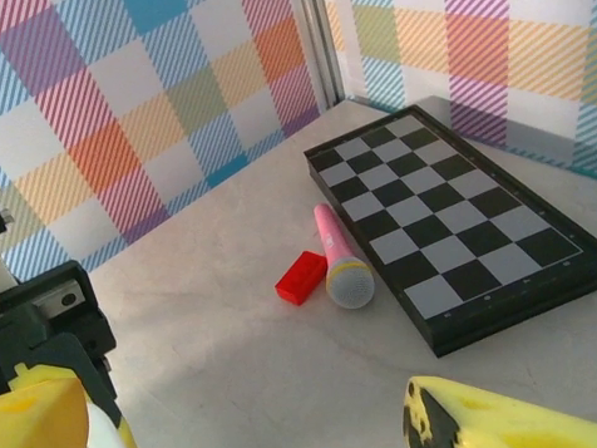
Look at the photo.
Taken left-right from the claw, the pink toy microphone seen at (349, 279) is located 11.6 centimeters to the right.
Only counting the approach direction, the pink toy microphone seen at (349, 279) is forward of the fingertip plane by 37.0 centimeters.
